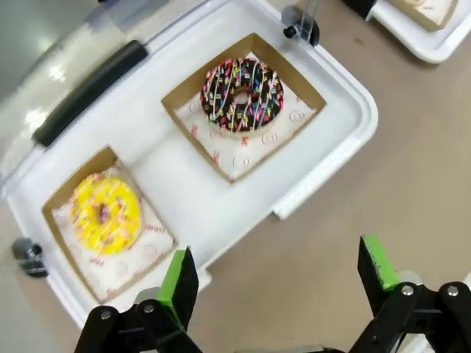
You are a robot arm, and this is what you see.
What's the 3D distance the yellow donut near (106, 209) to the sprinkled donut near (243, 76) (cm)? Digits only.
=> 21.3
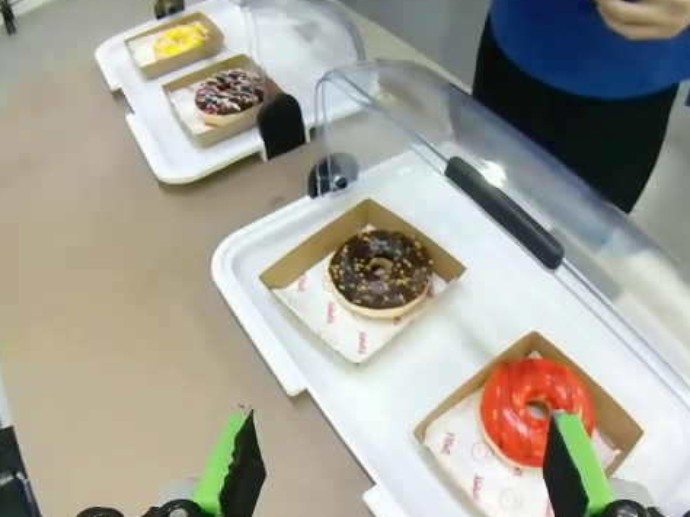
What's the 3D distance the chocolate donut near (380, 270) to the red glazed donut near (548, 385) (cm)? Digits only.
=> 18.1
